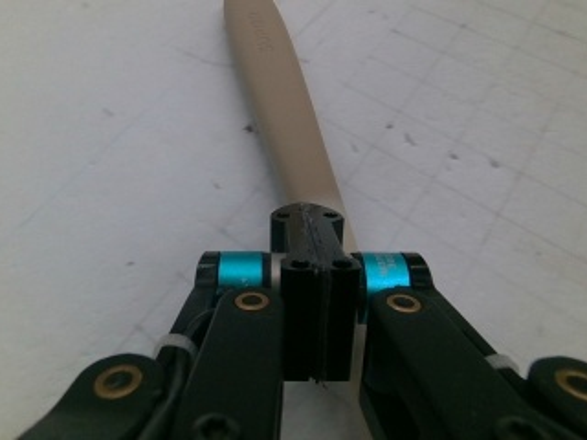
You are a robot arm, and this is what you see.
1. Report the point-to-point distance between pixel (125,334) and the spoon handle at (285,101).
The real-world distance between pixel (125,334) and the spoon handle at (285,101) is approximately 94 mm.
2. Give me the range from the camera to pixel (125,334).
The distance from the camera to pixel (125,334) is 115 mm.
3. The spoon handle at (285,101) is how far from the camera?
The spoon handle at (285,101) sits 144 mm from the camera.
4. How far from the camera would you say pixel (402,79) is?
As far as I can tell, pixel (402,79) is 164 mm from the camera.
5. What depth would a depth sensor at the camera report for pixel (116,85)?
The camera is separated from pixel (116,85) by 159 mm.
